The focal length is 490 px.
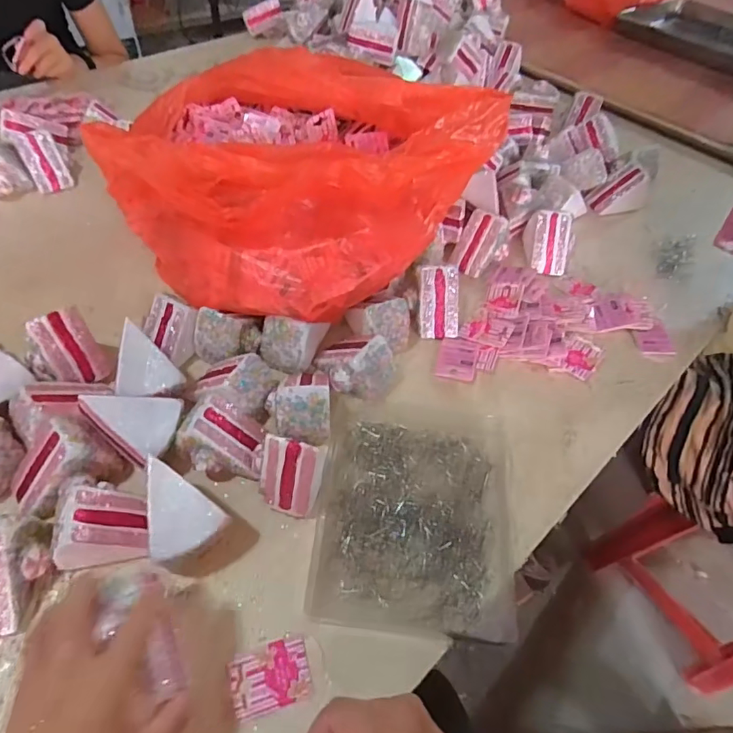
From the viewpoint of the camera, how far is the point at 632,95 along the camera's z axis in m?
1.34

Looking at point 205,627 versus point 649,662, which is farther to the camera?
point 649,662

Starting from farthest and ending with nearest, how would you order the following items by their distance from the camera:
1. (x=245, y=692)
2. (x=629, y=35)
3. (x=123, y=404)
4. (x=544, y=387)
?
(x=629, y=35), (x=544, y=387), (x=123, y=404), (x=245, y=692)

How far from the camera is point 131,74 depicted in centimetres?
108.2

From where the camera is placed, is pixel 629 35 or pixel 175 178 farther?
pixel 629 35

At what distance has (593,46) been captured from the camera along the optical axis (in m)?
1.54

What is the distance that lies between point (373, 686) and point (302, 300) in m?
0.37

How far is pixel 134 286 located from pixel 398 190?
0.39 meters

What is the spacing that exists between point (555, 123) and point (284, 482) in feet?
3.33

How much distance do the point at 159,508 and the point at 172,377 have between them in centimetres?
15.1

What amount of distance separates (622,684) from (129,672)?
4.469ft

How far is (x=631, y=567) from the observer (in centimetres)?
125.2

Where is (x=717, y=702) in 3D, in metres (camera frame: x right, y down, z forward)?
(0.839, 0.803, 1.176)

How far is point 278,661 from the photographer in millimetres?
401

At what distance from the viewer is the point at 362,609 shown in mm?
432

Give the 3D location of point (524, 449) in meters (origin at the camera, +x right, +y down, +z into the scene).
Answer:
(0.176, 0.093, 0.550)

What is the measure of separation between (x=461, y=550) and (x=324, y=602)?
0.440 ft

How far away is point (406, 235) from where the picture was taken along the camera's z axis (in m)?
0.56

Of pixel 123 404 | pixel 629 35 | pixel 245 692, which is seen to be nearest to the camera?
pixel 245 692

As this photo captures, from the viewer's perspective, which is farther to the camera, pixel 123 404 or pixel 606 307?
pixel 606 307

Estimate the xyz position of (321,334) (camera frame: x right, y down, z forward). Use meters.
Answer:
(-0.055, -0.039, 0.597)

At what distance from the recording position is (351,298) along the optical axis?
0.56 m

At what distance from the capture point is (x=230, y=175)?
551mm
